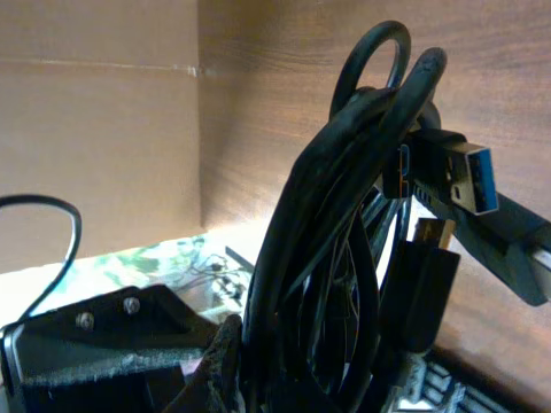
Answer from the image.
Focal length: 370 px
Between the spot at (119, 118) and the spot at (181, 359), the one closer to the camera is the spot at (181, 359).
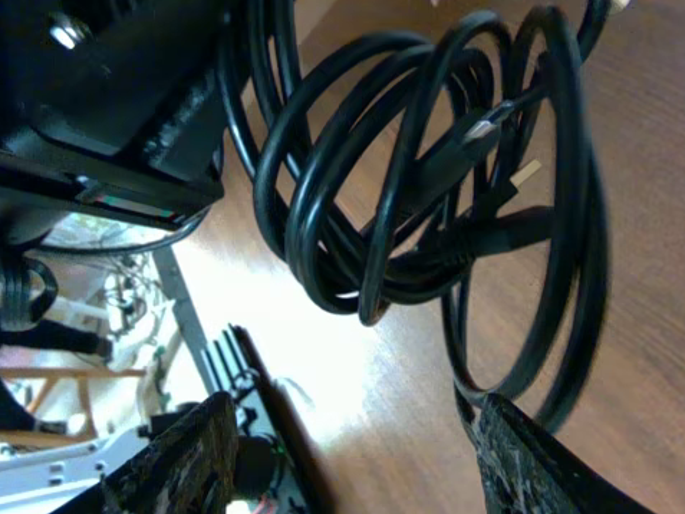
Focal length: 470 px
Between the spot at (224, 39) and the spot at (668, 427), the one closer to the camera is the spot at (224, 39).
